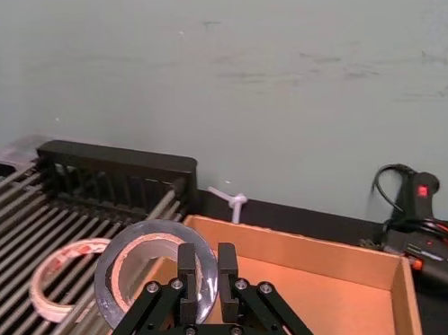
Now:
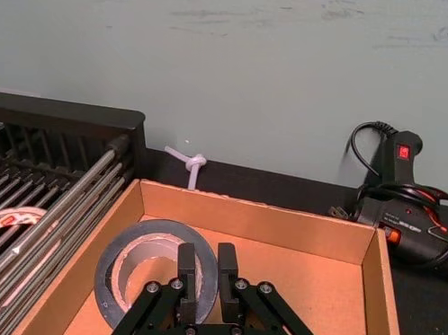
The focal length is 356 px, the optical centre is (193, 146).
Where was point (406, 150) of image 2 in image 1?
[424, 189]
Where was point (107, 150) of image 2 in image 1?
[168, 190]
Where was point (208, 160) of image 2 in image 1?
[249, 199]
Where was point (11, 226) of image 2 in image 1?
[86, 254]
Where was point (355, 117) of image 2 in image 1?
[378, 160]
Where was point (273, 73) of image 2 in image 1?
[304, 123]
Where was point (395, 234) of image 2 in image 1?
[418, 263]
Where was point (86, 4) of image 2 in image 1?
[144, 68]
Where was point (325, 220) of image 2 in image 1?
[354, 249]
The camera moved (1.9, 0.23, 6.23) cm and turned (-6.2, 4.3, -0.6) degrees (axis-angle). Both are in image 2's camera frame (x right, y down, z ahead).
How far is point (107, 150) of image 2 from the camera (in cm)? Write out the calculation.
Same point in image 1: (168, 190)
Lens distortion: small
Without the rotation = (168, 190) rotated by (6.2, -4.3, 0.6) degrees = (141, 151)
Shift in x = 141 - 107 = 34 px
Pixels from centre = 141 - 193 = -52 px
Depth = (focal length * move right - pixels from centre * move ahead) / shift = (356 * 1.9 - (-52) * 6.23) / 34 = (676.4 - (-323.96)) / 34 = 1000.36 / 34 = 29.4 cm
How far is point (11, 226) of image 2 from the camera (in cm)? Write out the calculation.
Same point in image 1: (86, 254)
Lens distortion: small
Without the rotation = (86, 254) rotated by (6.2, -4.3, 0.6) degrees = (58, 214)
Shift in x = 58 - 11 = 47 px
Pixels from centre = 58 - 193 = -135 px
Depth = (focal length * move right - pixels from centre * move ahead) / shift = (356 * 1.9 - (-135) * 6.23) / 47 = (676.4 - (-841.05)) / 47 = 1517.45 / 47 = 32.3 cm
